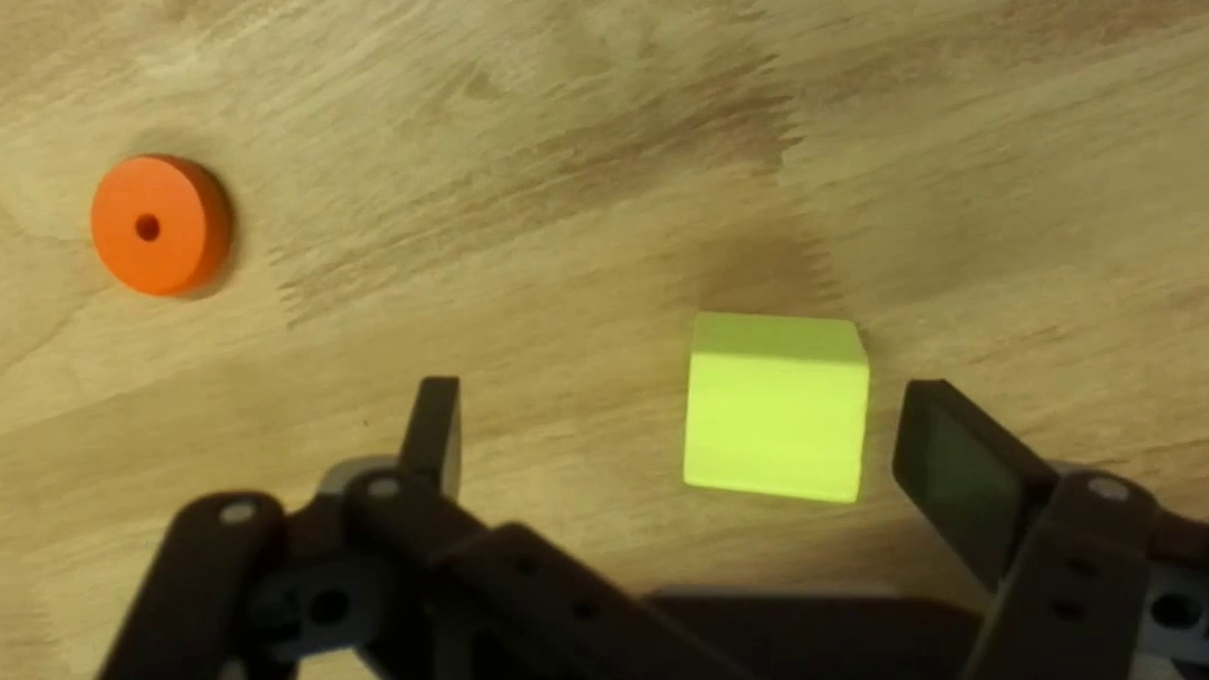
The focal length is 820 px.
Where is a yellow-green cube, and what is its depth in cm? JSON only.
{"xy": [776, 407], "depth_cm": 16.1}
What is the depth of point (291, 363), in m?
0.219
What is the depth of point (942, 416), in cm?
14.2
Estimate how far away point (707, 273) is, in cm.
18.9
